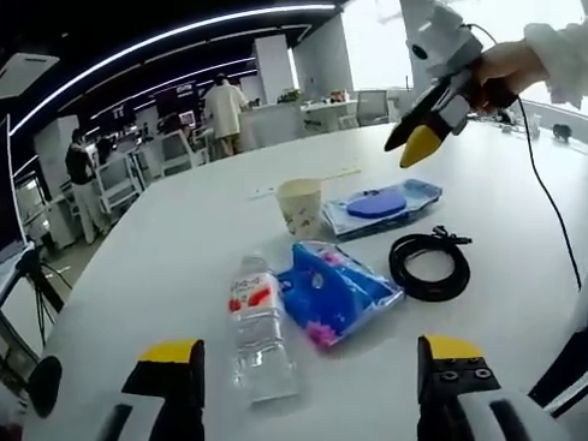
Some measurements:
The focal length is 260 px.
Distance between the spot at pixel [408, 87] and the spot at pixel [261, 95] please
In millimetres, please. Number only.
3751
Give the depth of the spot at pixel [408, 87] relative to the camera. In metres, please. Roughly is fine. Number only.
2.84
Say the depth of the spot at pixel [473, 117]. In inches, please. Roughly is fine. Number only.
49
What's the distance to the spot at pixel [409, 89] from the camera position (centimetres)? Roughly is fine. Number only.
283
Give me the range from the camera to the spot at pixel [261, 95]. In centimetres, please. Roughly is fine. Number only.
555
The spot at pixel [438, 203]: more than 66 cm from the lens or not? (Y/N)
N.
